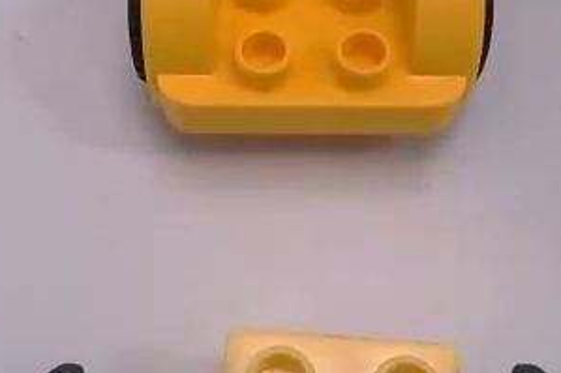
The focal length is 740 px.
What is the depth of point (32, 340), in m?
0.118
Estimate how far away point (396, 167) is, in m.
0.135
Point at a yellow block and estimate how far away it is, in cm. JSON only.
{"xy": [301, 14], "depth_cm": 12.6}
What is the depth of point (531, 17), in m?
0.153
